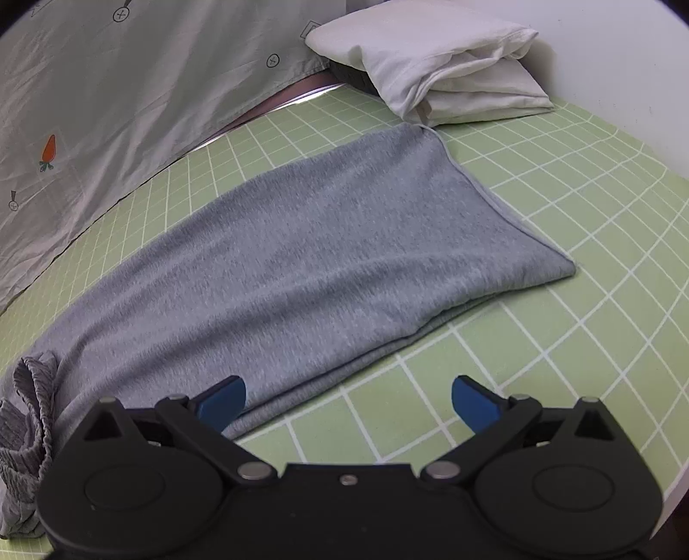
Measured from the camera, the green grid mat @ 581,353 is 6.3 inches away.
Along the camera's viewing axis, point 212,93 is 17.2 inches out.
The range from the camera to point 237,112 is 18.9 inches.
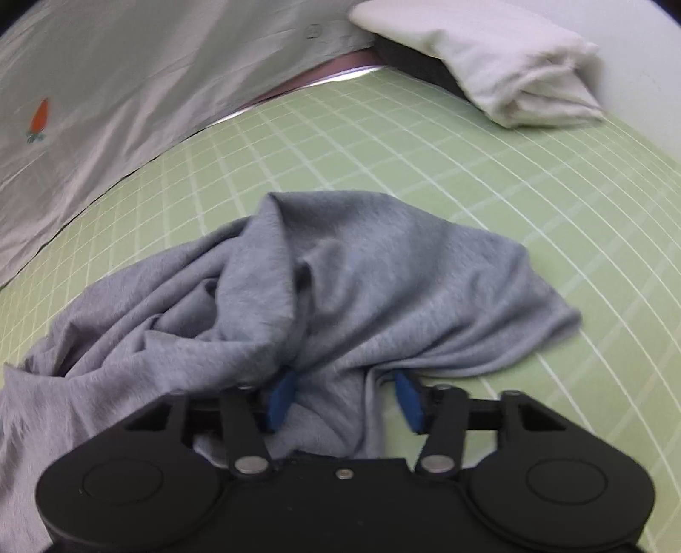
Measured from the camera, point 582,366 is 5.9 inches away.
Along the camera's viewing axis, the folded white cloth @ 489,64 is 9.4 inches out.
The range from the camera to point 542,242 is 8.0 inches.
